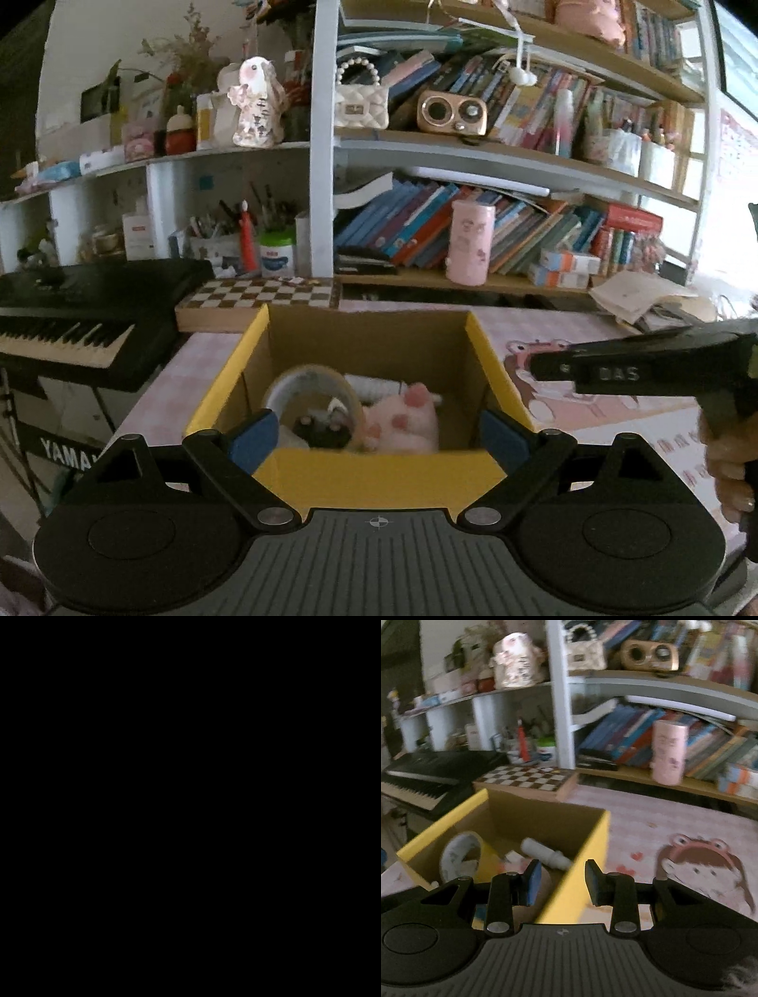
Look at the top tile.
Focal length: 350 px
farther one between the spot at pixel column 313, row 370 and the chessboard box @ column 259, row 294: the chessboard box @ column 259, row 294
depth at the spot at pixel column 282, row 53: 0.624 metres
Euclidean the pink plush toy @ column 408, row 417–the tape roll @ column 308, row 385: 0.091 metres
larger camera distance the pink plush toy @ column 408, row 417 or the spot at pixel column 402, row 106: the spot at pixel column 402, row 106
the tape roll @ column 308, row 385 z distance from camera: 0.297 metres
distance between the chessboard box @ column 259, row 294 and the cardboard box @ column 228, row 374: 0.341 metres
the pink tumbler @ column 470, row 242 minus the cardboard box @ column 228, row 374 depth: 0.385 metres
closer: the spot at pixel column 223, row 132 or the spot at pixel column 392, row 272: the spot at pixel column 223, row 132
